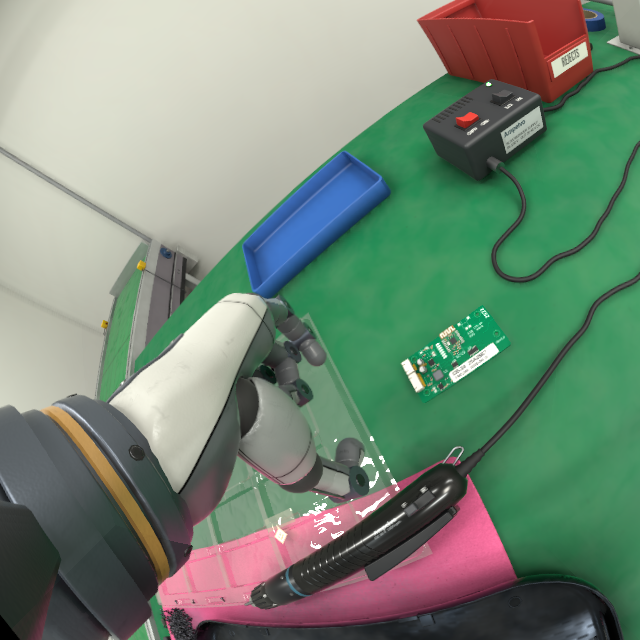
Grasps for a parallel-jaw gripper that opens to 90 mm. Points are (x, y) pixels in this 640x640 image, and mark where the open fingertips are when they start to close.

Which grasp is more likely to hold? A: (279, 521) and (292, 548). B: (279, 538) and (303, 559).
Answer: A

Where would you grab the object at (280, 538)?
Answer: [[274, 524], [298, 543]]

